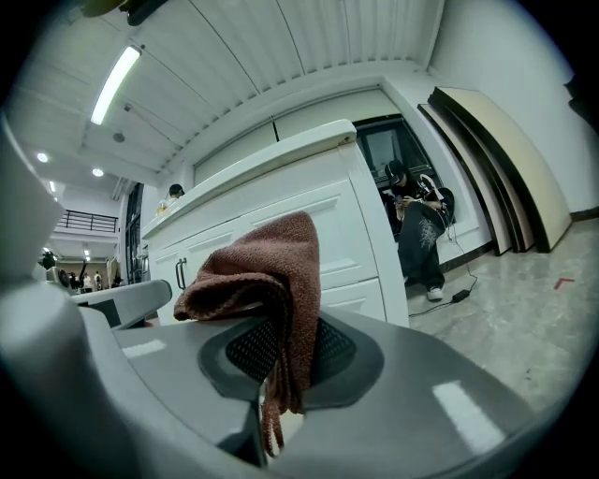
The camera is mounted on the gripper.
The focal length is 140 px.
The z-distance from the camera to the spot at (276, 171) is 35.3cm.
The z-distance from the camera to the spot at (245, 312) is 8.3cm.
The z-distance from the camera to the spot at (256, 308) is 8.5cm.
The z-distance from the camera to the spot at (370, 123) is 145.7cm.
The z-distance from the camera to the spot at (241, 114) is 174.4cm.
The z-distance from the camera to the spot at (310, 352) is 7.5cm.
